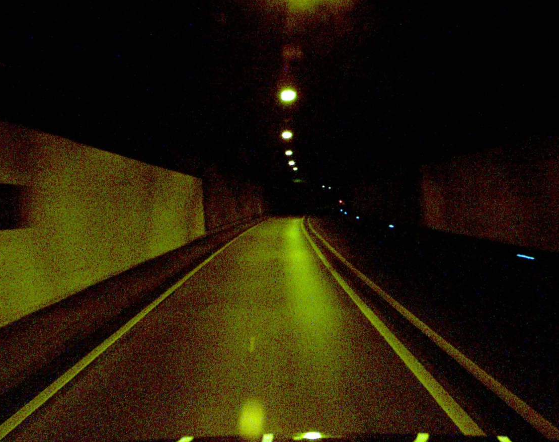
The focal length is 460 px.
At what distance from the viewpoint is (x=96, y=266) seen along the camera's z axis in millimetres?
8524

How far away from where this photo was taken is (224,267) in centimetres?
1198

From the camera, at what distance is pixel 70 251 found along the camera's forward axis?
7.52 meters

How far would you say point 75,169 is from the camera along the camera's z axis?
25.8ft

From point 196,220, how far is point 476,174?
1049 centimetres

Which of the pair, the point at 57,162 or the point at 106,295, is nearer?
the point at 57,162

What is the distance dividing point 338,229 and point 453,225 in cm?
935

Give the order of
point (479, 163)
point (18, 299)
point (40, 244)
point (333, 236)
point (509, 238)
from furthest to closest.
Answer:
point (333, 236) > point (479, 163) > point (509, 238) > point (40, 244) > point (18, 299)

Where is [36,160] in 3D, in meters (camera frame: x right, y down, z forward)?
(-3.57, -0.88, 6.57)

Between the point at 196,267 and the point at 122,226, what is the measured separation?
2.69 meters

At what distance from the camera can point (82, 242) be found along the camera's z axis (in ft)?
26.1

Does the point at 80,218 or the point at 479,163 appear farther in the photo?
the point at 479,163

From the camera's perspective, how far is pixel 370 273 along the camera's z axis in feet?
33.9

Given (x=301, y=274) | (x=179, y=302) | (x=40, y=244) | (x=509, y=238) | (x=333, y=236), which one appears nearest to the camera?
(x=40, y=244)

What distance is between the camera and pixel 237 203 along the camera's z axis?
31.4 m

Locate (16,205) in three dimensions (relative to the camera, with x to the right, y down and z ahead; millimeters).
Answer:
(-3489, -215, 5950)

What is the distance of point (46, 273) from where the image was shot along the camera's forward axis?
6.66 meters

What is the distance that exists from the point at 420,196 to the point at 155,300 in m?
14.8

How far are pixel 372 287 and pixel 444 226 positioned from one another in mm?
9706

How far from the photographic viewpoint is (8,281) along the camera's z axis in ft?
18.8

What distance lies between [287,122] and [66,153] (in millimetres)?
10979

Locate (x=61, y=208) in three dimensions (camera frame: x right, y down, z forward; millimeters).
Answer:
(-3523, -203, 7274)
